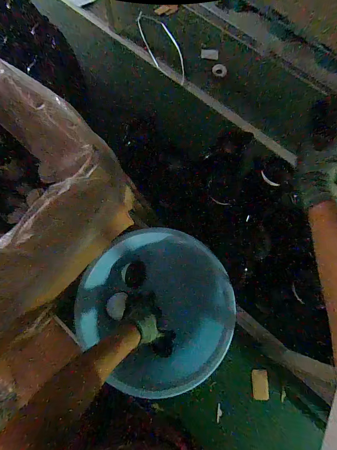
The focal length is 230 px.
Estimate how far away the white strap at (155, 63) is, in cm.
96.7
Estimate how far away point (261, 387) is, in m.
0.63
